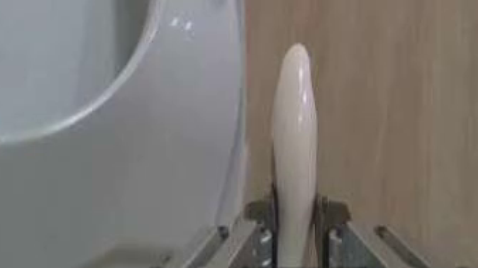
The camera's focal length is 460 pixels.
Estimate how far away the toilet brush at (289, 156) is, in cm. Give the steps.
Real size ≈ 2.0 cm
Opposite edges: (273, 156), (317, 156)
Apparent size = 317 − 273 = 44 px
Depth = focal length × real size ÷ apparent size = 460 × 2.0 ÷ 44 = 20.9 cm
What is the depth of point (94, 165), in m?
0.256
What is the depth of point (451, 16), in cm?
57.7
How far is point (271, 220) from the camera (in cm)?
20.0
